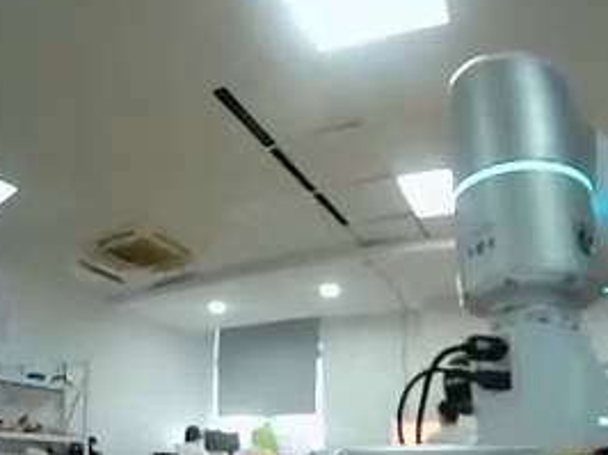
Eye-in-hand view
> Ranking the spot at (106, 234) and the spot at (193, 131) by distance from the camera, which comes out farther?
spot at (106, 234)
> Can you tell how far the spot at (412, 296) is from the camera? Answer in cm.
489
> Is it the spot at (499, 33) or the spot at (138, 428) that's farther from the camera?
spot at (138, 428)
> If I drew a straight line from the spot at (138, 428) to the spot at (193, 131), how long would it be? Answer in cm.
356
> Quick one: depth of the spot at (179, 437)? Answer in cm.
517
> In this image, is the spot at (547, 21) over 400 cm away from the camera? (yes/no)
No
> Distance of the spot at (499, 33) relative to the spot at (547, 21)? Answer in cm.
22
